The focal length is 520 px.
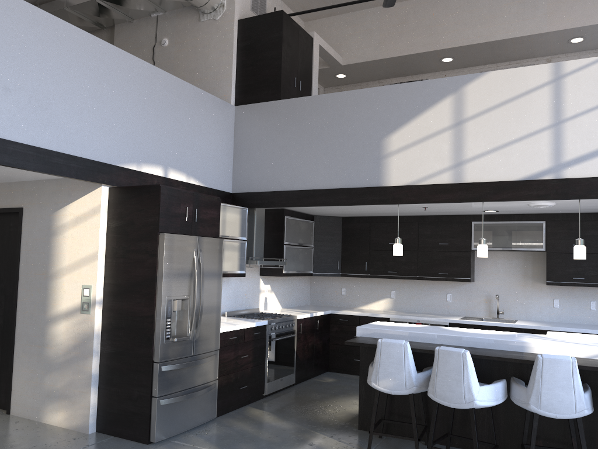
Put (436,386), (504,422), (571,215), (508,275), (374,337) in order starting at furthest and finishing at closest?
(508,275) > (571,215) > (374,337) > (504,422) > (436,386)

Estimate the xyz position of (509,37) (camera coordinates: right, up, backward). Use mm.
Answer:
(2790, 2579, -6863)

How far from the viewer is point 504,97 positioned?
5039 mm

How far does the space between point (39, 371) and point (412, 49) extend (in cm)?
624

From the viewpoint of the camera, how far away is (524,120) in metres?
4.94

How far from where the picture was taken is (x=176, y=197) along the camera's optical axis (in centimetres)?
462

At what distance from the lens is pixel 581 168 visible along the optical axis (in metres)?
4.69

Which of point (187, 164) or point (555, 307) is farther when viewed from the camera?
point (555, 307)

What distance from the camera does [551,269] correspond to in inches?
257

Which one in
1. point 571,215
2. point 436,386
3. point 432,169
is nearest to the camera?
point 436,386

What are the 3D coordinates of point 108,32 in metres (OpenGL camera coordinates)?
(-2.85, 3.00, -7.76)

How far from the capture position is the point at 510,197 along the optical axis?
4922 mm

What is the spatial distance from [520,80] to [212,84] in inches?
145

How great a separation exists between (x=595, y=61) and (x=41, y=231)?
17.8 ft

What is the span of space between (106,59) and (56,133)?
92cm

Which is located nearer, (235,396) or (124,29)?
(235,396)

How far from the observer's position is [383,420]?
4.65 meters

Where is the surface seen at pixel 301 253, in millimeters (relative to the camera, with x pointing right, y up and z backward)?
(29, -297, -7365)

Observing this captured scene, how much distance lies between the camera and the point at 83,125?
14.7ft

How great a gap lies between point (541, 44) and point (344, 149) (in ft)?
11.3

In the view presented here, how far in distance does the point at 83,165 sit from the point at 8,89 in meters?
0.82

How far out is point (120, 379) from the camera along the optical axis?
14.8ft

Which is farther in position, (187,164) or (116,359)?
(187,164)
